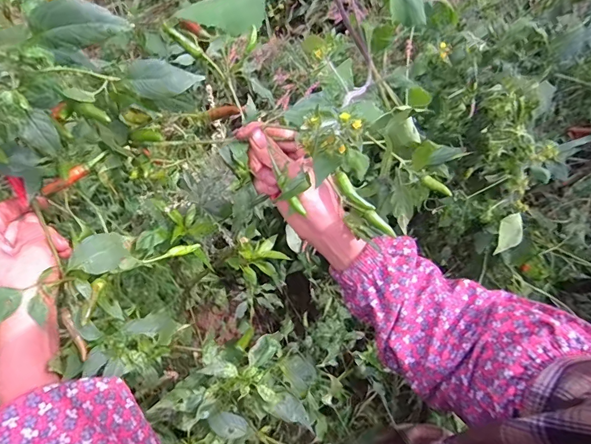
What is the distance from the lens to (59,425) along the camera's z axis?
0.815 feet

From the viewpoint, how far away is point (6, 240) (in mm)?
339

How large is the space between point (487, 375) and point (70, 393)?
0.305m

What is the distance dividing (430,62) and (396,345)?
26.14 inches

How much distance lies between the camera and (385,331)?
369 mm

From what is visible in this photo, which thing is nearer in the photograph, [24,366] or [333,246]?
[24,366]

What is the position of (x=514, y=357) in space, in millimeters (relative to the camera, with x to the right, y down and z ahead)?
(167, 103, 301)

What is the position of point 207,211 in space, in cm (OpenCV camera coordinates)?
(-9.6, -1.1, 44.3)

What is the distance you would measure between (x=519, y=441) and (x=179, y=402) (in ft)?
0.890

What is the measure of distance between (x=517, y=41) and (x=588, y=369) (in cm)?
67.2

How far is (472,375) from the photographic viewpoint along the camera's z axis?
0.335m

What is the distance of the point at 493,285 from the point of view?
84.9 centimetres

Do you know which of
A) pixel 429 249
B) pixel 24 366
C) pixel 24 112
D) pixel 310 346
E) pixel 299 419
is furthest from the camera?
pixel 429 249

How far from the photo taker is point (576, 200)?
0.819m

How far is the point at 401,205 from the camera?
0.414m

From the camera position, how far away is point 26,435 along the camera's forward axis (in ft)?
0.813

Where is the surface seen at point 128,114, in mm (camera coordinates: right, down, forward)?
(-130, -84, 322)

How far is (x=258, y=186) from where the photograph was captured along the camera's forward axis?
0.390 meters

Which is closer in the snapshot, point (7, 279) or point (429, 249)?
point (7, 279)

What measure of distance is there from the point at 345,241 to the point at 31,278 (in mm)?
253

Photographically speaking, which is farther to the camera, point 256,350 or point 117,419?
point 256,350

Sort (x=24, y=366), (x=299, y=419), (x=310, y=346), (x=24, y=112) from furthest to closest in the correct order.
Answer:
(x=310, y=346)
(x=299, y=419)
(x=24, y=366)
(x=24, y=112)

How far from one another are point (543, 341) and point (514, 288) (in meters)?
0.607
